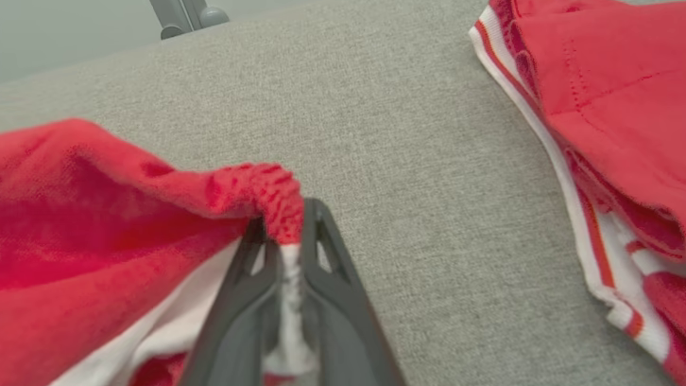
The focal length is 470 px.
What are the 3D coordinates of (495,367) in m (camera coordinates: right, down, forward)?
(0.044, 0.051, 0.145)

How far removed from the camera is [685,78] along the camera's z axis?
0.588ft

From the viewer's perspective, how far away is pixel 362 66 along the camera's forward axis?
252 millimetres

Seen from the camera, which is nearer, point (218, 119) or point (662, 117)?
point (662, 117)

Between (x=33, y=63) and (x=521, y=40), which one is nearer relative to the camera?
(x=521, y=40)

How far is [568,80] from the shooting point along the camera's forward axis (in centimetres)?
18.5

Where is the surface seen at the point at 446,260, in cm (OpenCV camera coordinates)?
(3.5, 2.3, 16.8)

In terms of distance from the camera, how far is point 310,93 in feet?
0.795

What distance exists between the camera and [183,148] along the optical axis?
22.4cm

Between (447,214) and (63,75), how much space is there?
299 millimetres

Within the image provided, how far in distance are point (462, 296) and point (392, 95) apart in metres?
0.109

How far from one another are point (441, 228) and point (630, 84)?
0.087 m

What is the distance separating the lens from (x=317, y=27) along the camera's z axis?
0.982 feet

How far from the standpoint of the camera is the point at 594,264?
15.9 cm

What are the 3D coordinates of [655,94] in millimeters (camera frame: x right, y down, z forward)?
(108, -35, 176)

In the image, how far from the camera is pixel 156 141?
23.0 cm

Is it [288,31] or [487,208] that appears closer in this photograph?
[487,208]

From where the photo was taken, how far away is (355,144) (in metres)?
0.211

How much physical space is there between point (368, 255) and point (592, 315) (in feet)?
0.229

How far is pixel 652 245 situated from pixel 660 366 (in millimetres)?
34

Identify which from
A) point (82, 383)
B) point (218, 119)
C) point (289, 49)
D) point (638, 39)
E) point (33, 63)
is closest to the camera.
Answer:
point (82, 383)

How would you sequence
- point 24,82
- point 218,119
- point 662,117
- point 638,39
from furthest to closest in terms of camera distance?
point 24,82, point 218,119, point 638,39, point 662,117
